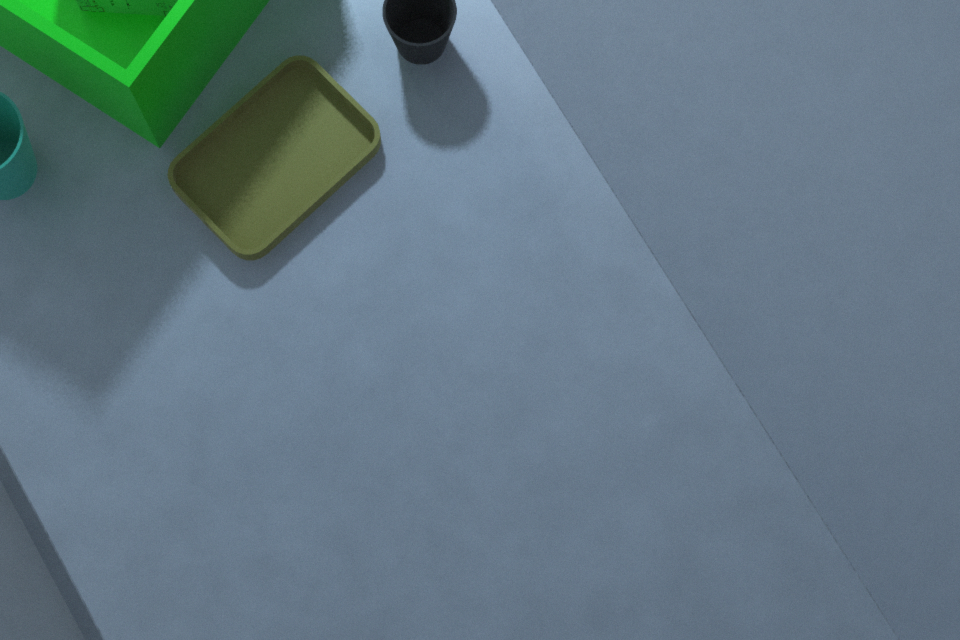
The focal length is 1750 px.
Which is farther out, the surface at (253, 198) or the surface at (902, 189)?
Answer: surface at (902, 189)
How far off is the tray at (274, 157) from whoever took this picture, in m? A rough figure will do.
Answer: 1.8
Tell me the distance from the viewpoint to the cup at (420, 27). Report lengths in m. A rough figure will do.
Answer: 1.8
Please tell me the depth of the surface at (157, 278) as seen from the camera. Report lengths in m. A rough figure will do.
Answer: 1.7
